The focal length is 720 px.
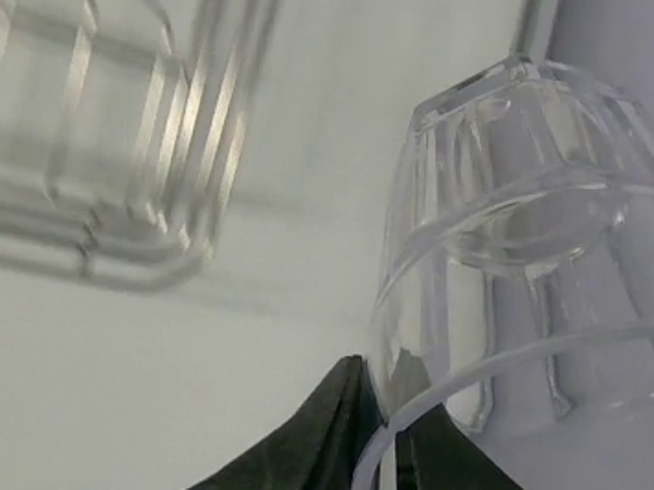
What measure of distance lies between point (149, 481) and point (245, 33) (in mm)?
216

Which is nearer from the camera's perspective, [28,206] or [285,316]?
[28,206]

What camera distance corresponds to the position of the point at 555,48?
39.4 centimetres

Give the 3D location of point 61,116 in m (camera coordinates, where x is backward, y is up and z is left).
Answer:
(-0.329, 0.055, 0.114)

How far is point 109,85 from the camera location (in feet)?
1.091

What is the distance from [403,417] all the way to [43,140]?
0.266 metres

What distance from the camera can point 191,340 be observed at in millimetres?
350

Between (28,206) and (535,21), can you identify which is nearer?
(28,206)

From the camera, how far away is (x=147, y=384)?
13.64 inches

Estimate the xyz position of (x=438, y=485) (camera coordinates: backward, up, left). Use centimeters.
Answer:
(-8.0, -2.8, -1.3)

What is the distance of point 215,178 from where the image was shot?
0.347 m

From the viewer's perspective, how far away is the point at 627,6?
362 millimetres

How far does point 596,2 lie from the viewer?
0.383m

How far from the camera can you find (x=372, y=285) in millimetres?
369

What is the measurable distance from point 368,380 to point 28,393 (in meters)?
0.250

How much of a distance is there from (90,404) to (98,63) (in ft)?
0.503

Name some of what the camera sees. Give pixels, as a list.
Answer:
- clear glass (575, 272)

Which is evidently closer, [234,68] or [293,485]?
[293,485]
